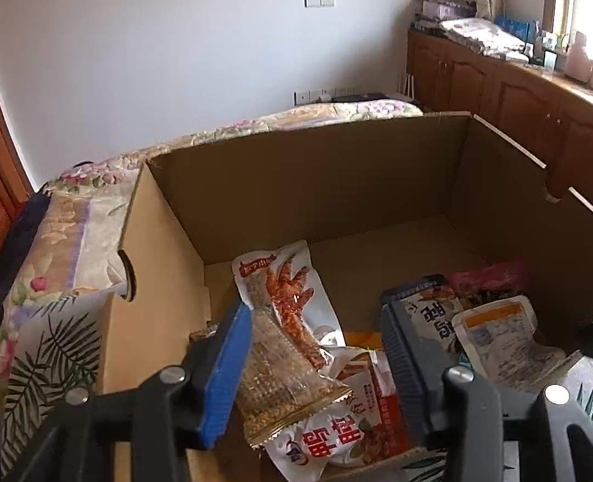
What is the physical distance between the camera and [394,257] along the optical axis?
317 millimetres

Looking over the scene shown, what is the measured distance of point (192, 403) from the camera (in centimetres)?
7.3

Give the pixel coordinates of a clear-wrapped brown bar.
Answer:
[285, 381]

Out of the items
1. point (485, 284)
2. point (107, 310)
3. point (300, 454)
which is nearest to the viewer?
point (107, 310)

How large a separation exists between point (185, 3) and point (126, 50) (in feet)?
1.297

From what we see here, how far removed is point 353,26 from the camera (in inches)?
65.63

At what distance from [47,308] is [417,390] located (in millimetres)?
374

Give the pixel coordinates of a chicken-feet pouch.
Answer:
[291, 293]

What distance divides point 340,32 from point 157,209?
6.216ft

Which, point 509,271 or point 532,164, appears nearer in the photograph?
point 532,164

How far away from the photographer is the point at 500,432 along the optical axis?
0.171 ft

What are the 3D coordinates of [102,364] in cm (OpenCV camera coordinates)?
(-8.2, 5.3, 11.9)

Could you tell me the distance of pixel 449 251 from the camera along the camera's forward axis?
0.316 metres

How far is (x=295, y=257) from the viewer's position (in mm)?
307

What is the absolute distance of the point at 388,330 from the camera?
0.350 ft

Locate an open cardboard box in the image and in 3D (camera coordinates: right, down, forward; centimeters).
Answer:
(321,194), at (2.2, -4.2, 30.4)

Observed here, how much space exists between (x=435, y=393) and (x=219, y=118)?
6.565 feet

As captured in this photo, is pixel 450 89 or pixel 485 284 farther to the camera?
pixel 450 89

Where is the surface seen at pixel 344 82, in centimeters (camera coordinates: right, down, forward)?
(29.0, -98.2, 190.9)

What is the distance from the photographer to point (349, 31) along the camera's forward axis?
5.526 feet
